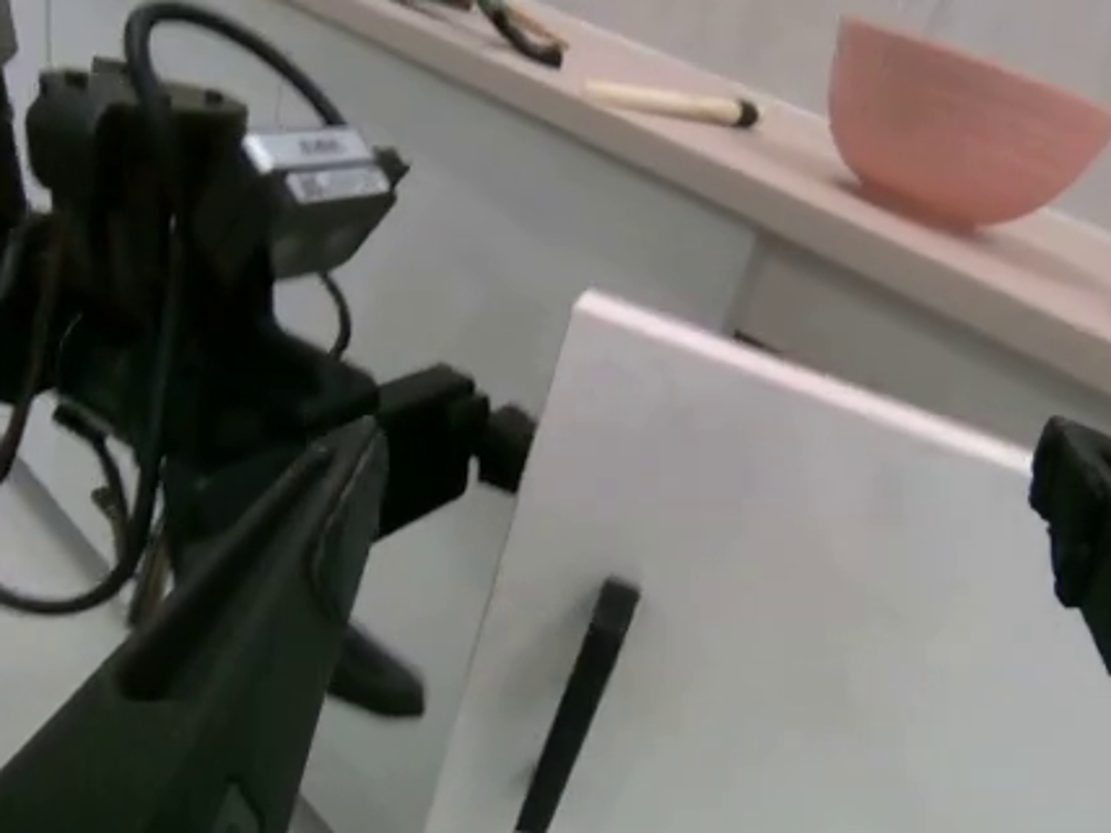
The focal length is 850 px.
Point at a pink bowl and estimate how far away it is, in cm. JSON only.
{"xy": [969, 123], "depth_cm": 36.9}
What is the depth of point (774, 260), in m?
0.38
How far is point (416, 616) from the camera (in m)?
0.62
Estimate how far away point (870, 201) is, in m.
0.42
